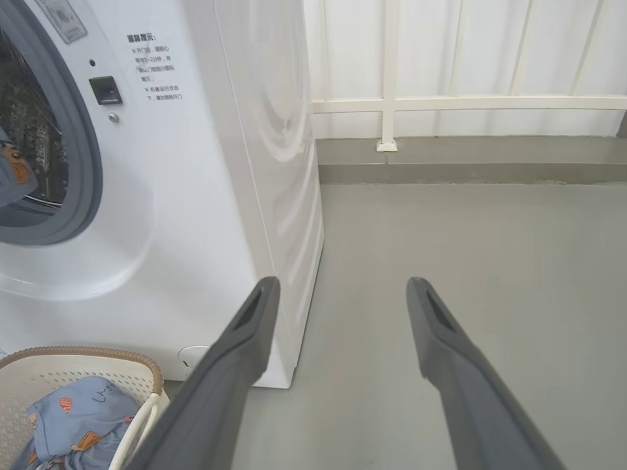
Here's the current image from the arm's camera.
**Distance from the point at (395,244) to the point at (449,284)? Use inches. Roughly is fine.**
I get 7 inches.

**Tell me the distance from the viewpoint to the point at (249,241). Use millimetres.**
Close to 323 millimetres.

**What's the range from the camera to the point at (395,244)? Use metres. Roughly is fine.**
Around 0.77 metres.

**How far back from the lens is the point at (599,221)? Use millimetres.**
Estimated at 752 millimetres.

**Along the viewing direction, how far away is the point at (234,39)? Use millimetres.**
About 273 millimetres.

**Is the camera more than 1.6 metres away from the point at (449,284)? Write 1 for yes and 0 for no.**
0

